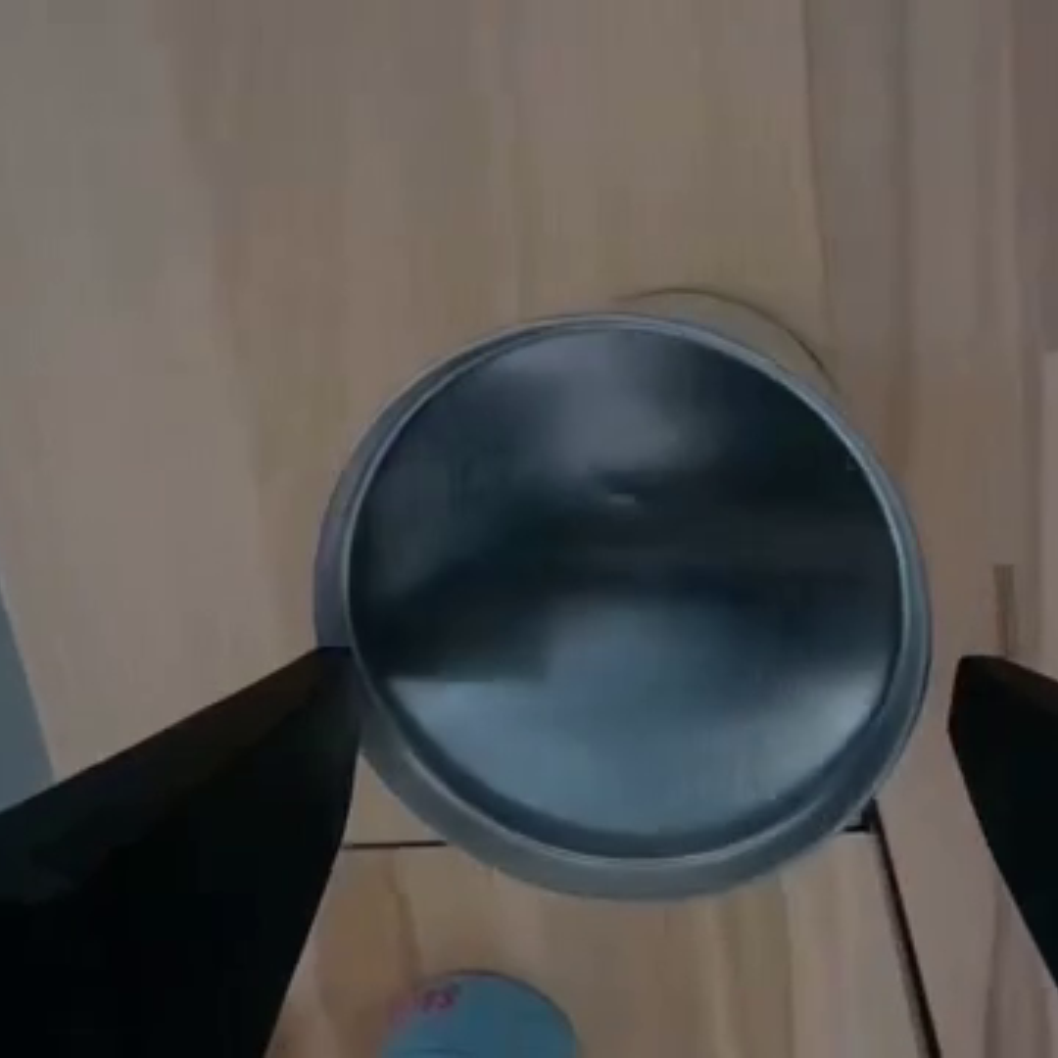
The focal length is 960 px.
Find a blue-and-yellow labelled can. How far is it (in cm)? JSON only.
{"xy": [474, 1015], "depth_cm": 28.0}
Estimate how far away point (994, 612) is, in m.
0.240
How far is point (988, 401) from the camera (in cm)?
22.7
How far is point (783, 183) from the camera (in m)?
0.180
